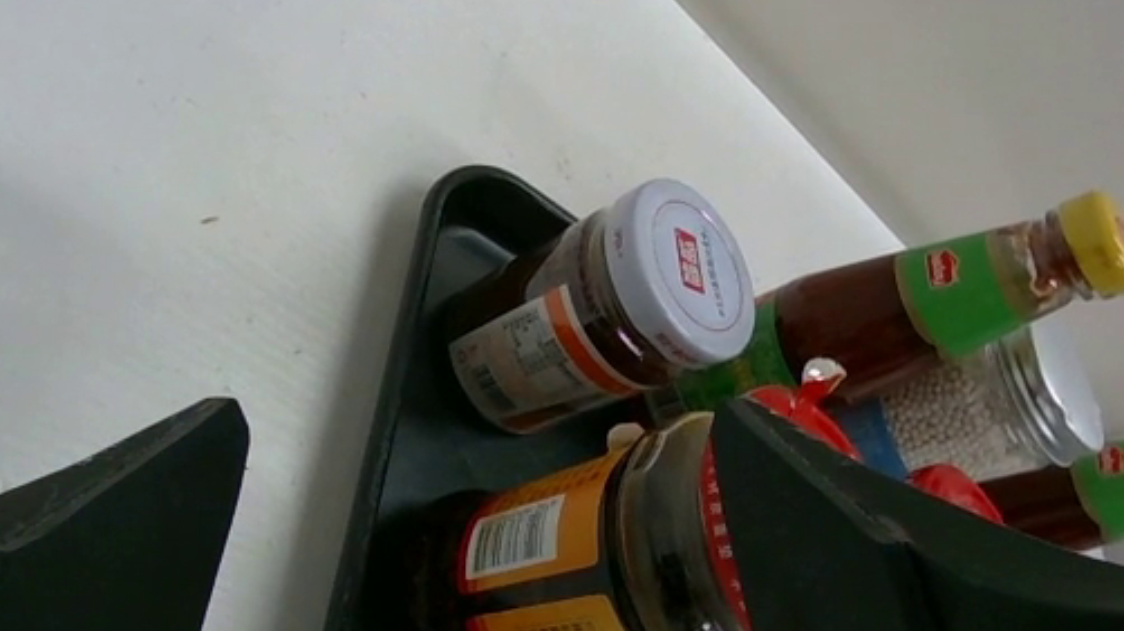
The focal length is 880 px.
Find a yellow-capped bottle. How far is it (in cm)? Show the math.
Position in the image: (901, 314)
Opposite edges: (871, 259), (910, 376)
Size in pixels = √((910 − 871)² + (376 − 259)²) = 123 px
Actual size ≈ 4.3 cm
Depth = focal length × actual size ÷ size in pixels = 880 × 4.3 ÷ 123 = 30.8 cm
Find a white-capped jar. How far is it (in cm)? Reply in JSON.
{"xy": [637, 298], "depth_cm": 25.5}
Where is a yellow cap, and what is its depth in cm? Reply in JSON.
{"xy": [1104, 247], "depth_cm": 26.0}
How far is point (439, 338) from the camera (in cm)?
32.1
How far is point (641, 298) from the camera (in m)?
0.255
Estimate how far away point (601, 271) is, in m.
0.263
